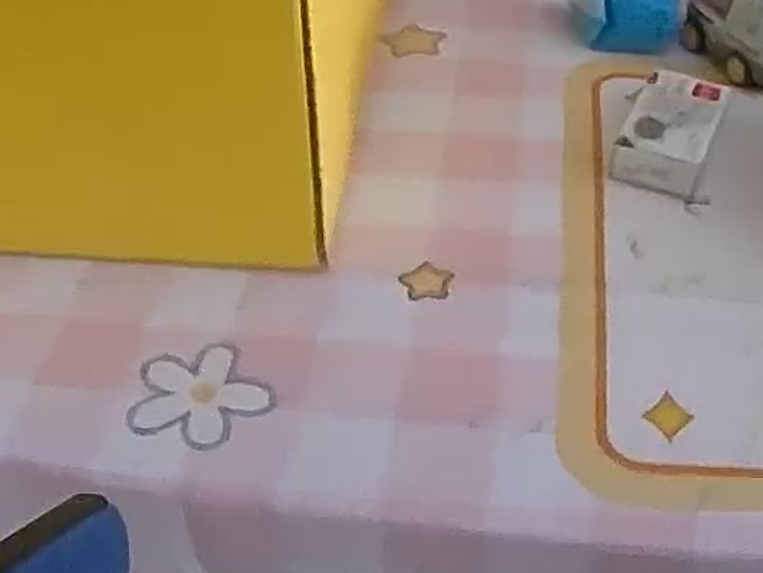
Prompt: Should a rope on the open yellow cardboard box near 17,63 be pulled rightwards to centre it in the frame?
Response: Yes.

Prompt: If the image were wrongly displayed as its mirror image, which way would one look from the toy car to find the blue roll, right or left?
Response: Right.

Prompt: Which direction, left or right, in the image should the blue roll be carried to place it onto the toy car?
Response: Right.

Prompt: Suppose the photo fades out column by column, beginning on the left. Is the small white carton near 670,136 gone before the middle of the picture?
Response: No.

